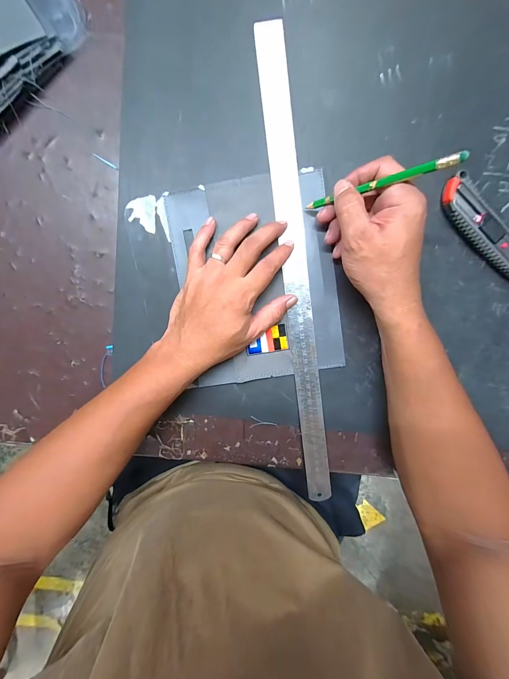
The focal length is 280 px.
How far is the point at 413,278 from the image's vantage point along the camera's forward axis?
0.815ft

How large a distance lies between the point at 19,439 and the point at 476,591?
1.642 feet

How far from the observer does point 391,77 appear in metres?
0.28

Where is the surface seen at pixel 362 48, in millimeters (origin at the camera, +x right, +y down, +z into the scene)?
(109, -294, 280)

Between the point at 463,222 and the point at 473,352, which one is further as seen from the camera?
the point at 473,352

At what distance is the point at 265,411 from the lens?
0.34m

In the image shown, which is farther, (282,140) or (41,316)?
(41,316)

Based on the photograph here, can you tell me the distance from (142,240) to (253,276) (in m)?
0.14

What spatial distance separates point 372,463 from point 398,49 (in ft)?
1.49

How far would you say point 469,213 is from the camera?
292mm

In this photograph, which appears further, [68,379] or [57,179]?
[68,379]

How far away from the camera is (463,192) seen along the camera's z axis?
28.8 centimetres

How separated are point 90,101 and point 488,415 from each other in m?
0.57

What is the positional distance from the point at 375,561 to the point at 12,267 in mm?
1676

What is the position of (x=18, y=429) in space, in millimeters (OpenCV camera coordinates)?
(-298, 113, 350)

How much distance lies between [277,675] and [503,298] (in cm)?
40.2

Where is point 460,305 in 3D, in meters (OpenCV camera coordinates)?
(0.235, -0.039, 0.316)

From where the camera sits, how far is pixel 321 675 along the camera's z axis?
0.638ft

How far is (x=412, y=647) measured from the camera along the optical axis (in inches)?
8.85

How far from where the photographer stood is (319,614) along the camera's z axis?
24.2 centimetres

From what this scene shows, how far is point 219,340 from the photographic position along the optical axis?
27.7 cm
